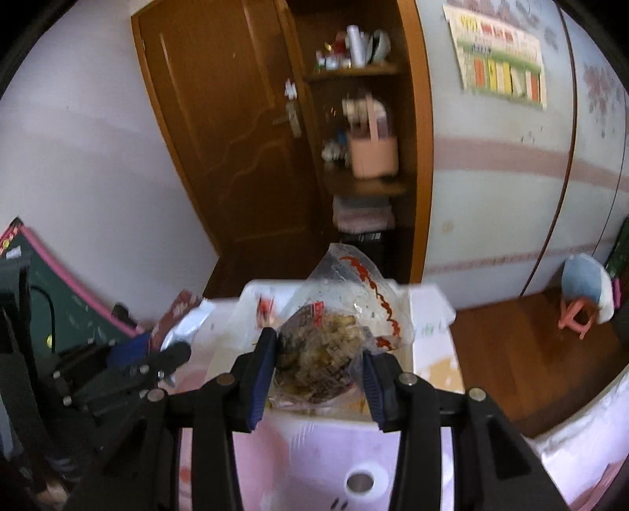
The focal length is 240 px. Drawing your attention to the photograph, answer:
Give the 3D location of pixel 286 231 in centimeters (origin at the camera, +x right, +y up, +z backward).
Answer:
(-19.4, 26.9, -161.1)

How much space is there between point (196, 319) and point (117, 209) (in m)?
1.12

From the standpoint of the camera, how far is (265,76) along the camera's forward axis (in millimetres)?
919

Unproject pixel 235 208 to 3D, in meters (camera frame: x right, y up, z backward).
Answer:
(-0.527, 0.415, -1.492)

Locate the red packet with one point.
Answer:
(177, 311)

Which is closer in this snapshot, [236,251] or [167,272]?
[167,272]

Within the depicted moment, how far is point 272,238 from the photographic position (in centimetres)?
165.5

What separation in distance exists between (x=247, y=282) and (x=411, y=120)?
4.561 ft

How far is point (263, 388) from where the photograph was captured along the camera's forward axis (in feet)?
0.29

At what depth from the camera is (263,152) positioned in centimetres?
123.3

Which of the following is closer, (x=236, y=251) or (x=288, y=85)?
(x=288, y=85)

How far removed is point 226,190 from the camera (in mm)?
1400

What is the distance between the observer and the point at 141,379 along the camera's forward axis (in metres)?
0.10

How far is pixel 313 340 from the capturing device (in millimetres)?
108

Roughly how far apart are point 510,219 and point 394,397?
1.05m

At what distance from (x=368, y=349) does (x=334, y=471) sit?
0.32 meters

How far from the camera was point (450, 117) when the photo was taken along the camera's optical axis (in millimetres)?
517

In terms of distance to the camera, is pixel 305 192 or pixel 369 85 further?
pixel 305 192

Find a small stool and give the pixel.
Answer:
(585, 302)
